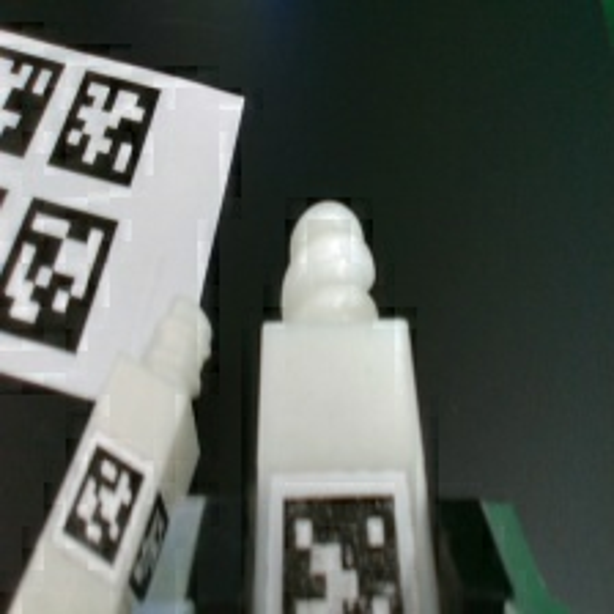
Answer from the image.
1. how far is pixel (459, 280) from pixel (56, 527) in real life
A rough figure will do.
Roughly 19 cm.
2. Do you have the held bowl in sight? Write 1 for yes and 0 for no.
0
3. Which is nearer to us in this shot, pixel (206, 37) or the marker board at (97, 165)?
The marker board at (97, 165).
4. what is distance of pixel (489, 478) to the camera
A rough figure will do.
Roughly 19 cm.
